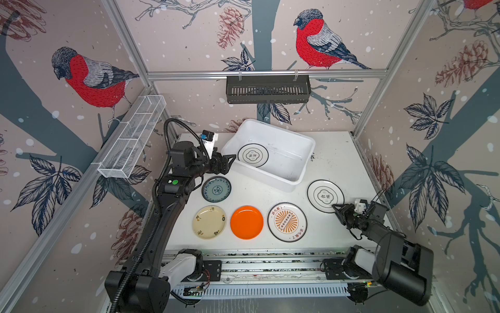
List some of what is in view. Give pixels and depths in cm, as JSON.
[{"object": "green blue floral plate", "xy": [216, 189], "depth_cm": 98.5}, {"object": "white plate orange sunburst", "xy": [287, 222], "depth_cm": 87.0}, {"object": "white plastic bin", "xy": [280, 158], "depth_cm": 111.6}, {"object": "black hanging wire basket", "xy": [293, 89], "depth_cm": 95.6}, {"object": "cream yellow plate", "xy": [209, 221], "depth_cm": 88.2}]
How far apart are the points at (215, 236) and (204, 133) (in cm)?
47.7
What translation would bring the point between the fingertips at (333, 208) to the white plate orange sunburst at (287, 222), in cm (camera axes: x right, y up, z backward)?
-22.8, -5.4, 3.4
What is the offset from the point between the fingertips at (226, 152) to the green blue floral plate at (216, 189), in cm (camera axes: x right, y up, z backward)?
-9.0, -19.4, -24.6
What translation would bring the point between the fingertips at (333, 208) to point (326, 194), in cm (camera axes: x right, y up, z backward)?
-1.3, 5.1, -5.2
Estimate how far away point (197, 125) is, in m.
1.233
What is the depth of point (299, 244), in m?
0.811
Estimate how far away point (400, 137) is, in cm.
87.1
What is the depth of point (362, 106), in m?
1.122
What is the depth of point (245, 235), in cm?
82.9
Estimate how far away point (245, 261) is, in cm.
78.4
